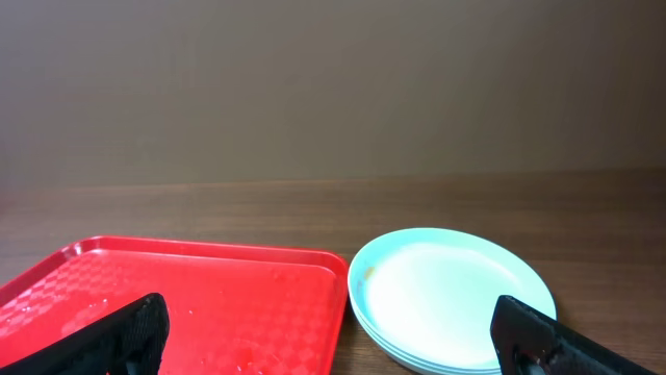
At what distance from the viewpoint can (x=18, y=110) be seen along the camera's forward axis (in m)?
0.645

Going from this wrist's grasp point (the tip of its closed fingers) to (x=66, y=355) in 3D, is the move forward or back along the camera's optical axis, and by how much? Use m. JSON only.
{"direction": "back", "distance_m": 0.034}

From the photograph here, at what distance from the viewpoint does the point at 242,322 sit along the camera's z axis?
13.07 inches

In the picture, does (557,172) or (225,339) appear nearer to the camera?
(225,339)

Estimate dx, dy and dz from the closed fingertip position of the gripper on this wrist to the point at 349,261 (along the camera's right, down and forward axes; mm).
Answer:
(23, 57, 314)

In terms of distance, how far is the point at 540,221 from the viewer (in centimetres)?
45.1

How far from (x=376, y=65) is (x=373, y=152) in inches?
5.79

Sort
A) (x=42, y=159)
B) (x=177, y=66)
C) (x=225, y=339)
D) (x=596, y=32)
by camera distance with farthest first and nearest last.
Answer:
(x=42, y=159) > (x=177, y=66) > (x=596, y=32) > (x=225, y=339)

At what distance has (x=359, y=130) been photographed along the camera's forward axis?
0.581 m

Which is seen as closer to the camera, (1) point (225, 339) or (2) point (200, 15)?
(1) point (225, 339)

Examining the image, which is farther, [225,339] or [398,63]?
[398,63]

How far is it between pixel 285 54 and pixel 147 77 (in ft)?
0.827

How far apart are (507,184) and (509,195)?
3.9 centimetres

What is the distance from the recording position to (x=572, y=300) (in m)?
0.326

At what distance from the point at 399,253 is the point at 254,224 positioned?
22.4 cm

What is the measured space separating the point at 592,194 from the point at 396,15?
398 mm

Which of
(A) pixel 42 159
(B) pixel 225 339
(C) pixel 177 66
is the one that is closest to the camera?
(B) pixel 225 339

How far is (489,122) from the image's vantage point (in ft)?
1.804

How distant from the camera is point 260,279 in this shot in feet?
1.272

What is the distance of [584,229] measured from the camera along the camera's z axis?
0.427m

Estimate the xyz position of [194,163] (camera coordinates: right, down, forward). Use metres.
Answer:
(-0.261, -0.045, 0.649)

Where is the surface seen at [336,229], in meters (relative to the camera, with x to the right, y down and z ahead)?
(0.009, 0.061, 0.476)

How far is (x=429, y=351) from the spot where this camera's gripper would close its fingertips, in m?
0.233

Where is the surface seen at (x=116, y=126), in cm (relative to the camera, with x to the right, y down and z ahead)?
(-40.5, -11.3, 63.5)

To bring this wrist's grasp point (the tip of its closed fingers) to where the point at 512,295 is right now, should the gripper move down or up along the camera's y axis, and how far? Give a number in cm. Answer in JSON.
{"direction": "down", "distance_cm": 7.2}

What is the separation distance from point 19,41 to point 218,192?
1.401 feet

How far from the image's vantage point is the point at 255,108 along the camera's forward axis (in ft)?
1.924
